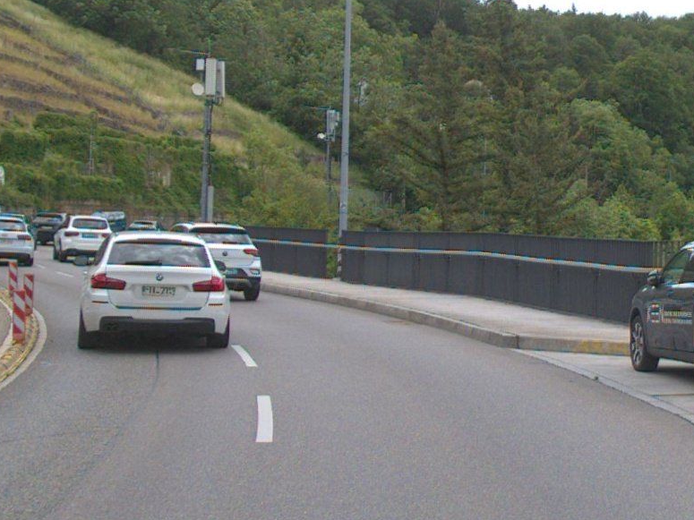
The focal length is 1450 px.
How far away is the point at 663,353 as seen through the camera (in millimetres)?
16207

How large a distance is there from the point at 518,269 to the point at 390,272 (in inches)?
304

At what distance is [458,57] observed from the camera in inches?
2125

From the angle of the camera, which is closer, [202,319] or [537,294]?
[202,319]

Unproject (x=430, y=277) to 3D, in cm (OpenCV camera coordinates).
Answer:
(189, 37, 3318)

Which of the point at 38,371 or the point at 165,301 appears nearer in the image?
the point at 38,371

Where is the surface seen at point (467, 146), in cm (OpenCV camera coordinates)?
(456, -412, 5479)

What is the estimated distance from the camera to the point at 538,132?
133 feet

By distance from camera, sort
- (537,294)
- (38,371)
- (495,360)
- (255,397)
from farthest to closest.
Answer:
(537,294)
(495,360)
(38,371)
(255,397)

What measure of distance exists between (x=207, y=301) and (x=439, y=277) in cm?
1518

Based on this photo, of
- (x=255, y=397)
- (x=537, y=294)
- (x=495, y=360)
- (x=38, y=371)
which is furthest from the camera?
(x=537, y=294)

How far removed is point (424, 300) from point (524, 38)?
19.3 m

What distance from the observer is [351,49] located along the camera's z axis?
3992cm

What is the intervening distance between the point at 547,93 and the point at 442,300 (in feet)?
43.7

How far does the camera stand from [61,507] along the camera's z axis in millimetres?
8498

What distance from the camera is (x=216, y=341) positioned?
743 inches

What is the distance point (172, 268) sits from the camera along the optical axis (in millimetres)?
17905

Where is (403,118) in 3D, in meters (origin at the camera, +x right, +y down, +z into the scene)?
(2.00, -4.82, 51.77)

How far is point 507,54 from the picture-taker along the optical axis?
46.9m

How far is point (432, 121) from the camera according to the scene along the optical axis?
166 feet

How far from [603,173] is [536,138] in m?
7.78

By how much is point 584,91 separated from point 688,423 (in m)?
35.9
